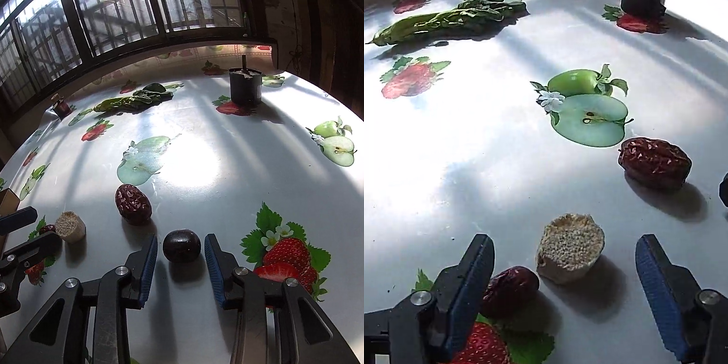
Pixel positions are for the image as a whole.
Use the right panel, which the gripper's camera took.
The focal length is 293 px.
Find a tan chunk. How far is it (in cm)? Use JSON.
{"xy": [570, 248], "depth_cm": 12.9}
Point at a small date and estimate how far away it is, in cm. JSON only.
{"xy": [511, 290], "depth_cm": 11.9}
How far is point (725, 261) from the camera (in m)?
0.143
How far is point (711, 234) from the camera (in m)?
0.154
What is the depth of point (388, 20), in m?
0.359
